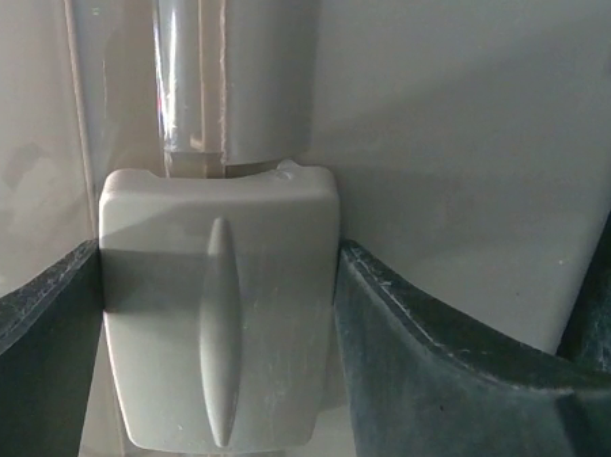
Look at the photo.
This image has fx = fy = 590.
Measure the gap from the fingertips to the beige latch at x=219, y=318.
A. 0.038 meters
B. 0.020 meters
B
